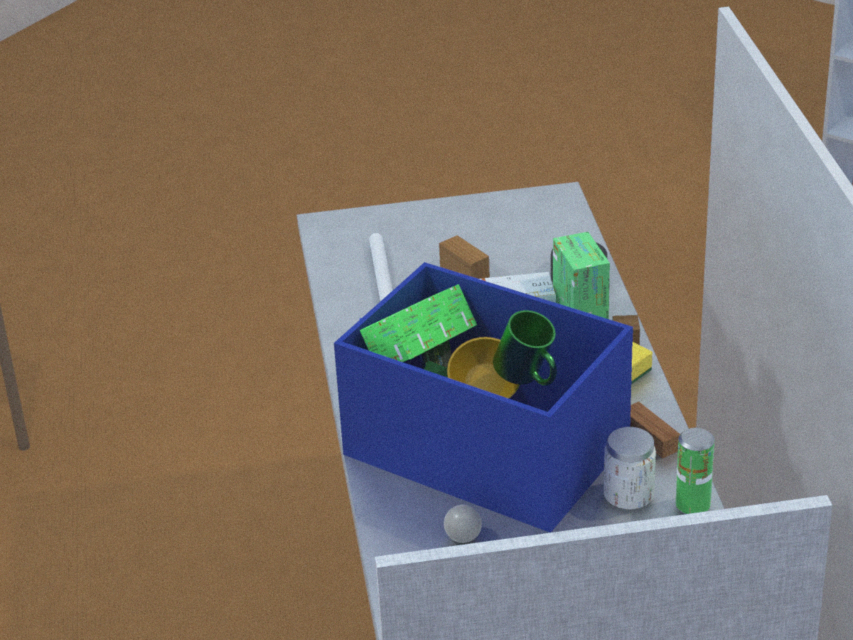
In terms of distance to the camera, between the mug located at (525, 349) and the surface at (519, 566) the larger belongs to the mug located at (525, 349).
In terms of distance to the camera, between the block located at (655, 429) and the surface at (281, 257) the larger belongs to the surface at (281, 257).
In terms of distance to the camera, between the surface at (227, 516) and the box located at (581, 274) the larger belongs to the surface at (227, 516).
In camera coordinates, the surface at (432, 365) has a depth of 2.90 m.
